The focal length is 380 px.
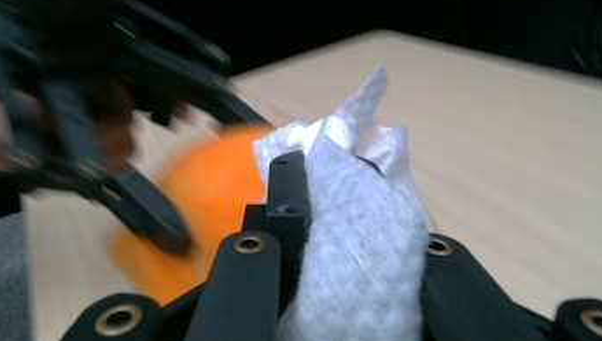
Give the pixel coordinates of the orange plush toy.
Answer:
[210,191]

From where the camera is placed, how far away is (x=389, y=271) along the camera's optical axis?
0.065 m

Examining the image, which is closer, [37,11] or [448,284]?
[448,284]

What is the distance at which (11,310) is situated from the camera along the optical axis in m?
1.071

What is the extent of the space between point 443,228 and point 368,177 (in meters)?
0.231

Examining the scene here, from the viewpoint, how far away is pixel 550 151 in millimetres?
359

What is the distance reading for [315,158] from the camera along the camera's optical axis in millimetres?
91

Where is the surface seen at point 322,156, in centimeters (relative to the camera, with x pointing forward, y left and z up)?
(9.0, -0.5, 0.3)

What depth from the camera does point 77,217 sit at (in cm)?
33.0

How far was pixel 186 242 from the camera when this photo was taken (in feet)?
0.398

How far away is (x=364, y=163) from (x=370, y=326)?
37 mm

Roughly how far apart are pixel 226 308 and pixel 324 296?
0.016 meters

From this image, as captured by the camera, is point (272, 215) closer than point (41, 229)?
Yes

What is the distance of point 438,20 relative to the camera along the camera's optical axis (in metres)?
1.446

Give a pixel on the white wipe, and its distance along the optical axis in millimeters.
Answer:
[361, 235], 70 millimeters

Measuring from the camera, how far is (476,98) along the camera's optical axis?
0.455 metres

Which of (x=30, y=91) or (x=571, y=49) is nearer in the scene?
(x=30, y=91)

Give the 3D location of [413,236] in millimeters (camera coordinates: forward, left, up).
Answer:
(70, -20, -12)

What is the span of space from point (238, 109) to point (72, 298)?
193mm
